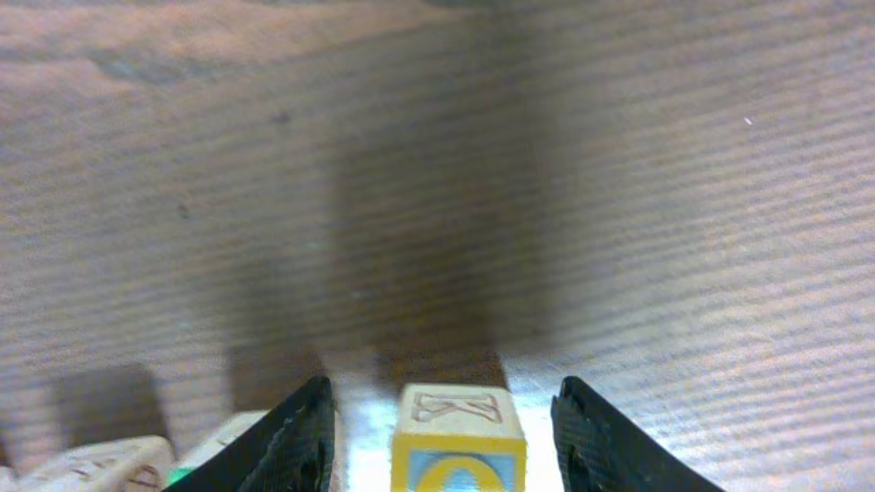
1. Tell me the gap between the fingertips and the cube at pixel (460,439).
Approx. 1 cm.
